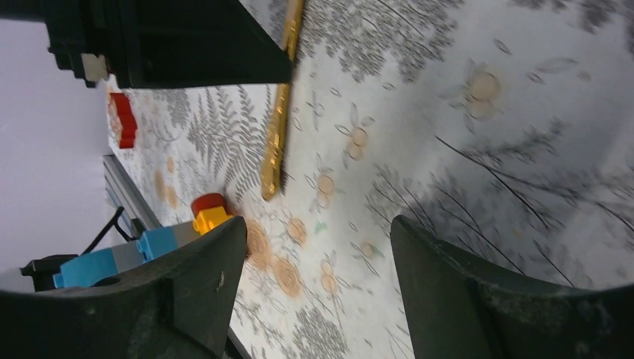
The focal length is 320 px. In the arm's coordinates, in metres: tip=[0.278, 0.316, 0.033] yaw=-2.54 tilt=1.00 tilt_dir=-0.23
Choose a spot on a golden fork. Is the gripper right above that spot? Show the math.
Golden fork: at (276, 131)
Going straight down, the gripper lands at: (359, 210)
Offset right in the image ≈ -0.064 m
Offset up in the image ≈ 0.039 m
Image right, in the arm's axes = (cos(yaw), sin(yaw)) = (cos(-2.54), sin(-2.54)) = (-0.824, -0.566)
Image up, in the arm's axes = (-sin(yaw), cos(yaw)) = (0.566, -0.824)
Move = offset right * image right + offset up * image up = -0.064 * (-0.824, -0.566) + 0.039 * (0.566, -0.824) = (0.075, 0.004) m
Target = tip + move = (0.278, 0.316) + (0.075, 0.004) = (0.353, 0.320) m
Length of the move = sqrt(0.075^2 + 0.004^2) = 0.075 m
Lined up (within 0.02 m)? 0.075 >= 0.02, so no
